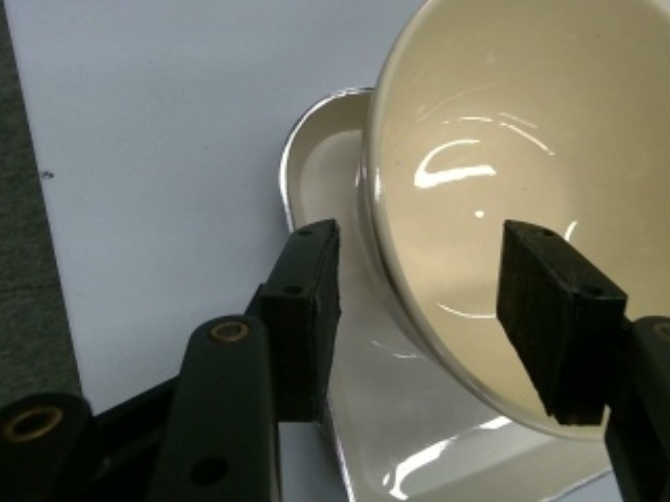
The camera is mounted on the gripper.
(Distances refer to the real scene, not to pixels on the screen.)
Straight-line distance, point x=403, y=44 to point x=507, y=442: 14.7 centimeters.
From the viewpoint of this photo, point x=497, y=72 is 14.3 centimeters away.
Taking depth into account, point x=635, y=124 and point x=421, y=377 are 11.2 centimeters apart.
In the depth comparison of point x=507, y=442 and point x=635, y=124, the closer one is point x=635, y=124.
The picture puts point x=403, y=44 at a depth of 8.8 centimeters.
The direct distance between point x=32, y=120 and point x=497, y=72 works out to 14.4 centimeters.
